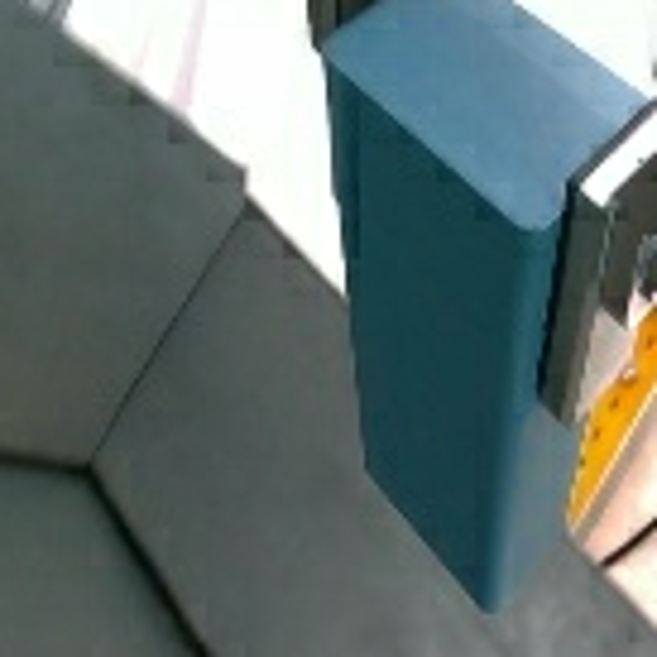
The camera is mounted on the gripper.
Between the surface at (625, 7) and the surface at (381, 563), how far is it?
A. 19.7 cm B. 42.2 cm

B. 42.2 cm

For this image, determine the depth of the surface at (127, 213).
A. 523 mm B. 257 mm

A. 523 mm

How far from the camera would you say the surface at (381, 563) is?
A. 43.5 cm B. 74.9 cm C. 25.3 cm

A. 43.5 cm

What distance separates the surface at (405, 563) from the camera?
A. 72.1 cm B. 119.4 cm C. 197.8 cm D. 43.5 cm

D. 43.5 cm

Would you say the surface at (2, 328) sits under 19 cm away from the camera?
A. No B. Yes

A. No

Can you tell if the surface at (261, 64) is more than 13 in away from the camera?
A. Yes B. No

A. Yes

